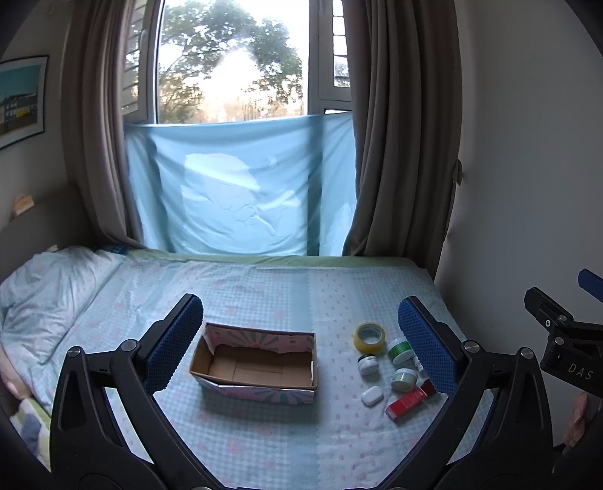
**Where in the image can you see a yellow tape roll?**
(x=370, y=336)

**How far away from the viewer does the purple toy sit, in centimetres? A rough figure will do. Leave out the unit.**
not in view

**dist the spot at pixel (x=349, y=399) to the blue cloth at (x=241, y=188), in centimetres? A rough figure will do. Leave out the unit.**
107

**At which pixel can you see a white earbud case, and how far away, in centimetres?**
(x=372, y=397), 47 cm

